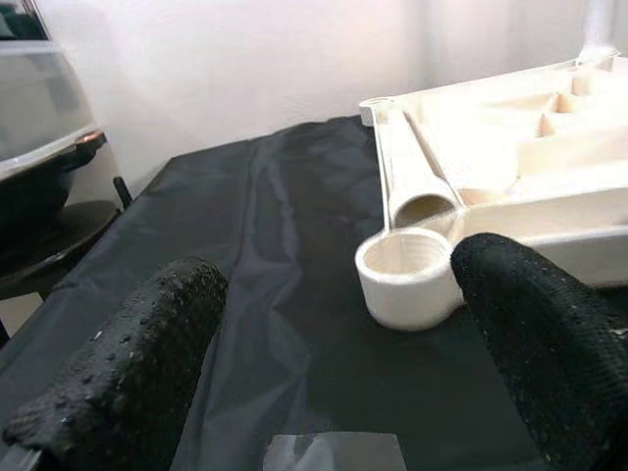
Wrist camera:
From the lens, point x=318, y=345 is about 22.0 centimeters away.
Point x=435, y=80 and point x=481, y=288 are 73.4 centimeters apart.
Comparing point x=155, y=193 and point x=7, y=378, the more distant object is point x=155, y=193.
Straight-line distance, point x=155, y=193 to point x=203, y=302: 51.5 centimeters.
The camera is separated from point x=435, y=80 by 73.7 centimeters.
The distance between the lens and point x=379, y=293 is 21.5 centimeters.
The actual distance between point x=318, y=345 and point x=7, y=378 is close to 20.4 centimeters.
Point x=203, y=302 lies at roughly 8.8 centimeters from the camera.
